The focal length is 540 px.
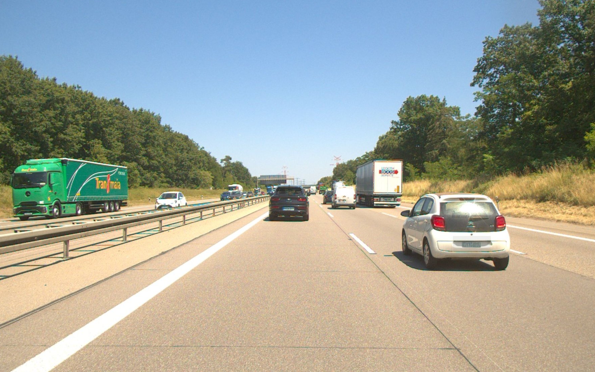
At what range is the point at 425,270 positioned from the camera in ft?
34.3

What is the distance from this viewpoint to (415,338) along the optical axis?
18.5 feet

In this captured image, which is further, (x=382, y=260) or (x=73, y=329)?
(x=382, y=260)

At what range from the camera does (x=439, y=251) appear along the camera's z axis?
9.84m

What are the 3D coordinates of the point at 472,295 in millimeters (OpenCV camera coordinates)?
(2590, 1544, 7986)

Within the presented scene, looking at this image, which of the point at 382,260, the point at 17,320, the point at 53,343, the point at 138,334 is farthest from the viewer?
the point at 382,260

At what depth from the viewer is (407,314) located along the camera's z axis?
6773 millimetres

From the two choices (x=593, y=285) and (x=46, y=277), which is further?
(x=46, y=277)

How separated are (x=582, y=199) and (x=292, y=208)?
16506mm

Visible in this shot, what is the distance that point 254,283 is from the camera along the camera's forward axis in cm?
894

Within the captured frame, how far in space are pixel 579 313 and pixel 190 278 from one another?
5.98 m

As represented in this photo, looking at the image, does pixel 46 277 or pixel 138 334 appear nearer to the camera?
pixel 138 334

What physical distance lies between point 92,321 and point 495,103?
58.9 m

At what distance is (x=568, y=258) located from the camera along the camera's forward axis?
12.3 metres

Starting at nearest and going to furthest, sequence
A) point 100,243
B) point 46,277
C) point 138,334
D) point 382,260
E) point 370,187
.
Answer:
point 138,334
point 46,277
point 382,260
point 100,243
point 370,187

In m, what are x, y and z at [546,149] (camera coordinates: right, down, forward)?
(21.30, -2.98, 45.80)

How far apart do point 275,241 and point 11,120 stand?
230 feet

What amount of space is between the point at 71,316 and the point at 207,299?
1.77m

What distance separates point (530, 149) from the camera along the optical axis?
154 feet

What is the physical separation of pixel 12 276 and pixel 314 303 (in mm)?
5757

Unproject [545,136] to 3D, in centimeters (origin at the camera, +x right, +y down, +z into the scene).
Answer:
(2241, -429, 4833)

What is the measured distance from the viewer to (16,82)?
7421 centimetres

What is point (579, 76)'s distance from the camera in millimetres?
48119
